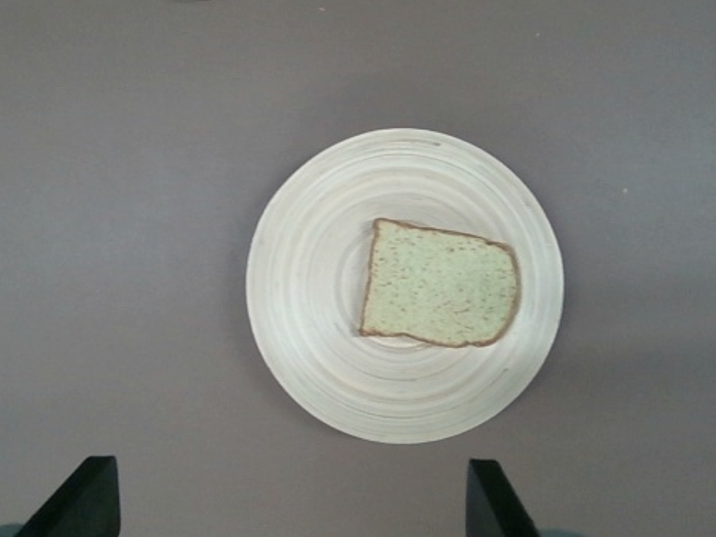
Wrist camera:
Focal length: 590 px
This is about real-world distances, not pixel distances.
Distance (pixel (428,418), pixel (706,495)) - 29.7 cm
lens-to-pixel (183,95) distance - 60.3 cm
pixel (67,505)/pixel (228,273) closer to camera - Pixel (67,505)
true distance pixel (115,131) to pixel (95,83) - 5.5 cm
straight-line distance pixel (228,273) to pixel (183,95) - 19.0 cm
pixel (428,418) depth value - 58.3 cm
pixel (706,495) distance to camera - 61.1 cm
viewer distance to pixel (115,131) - 60.3 cm
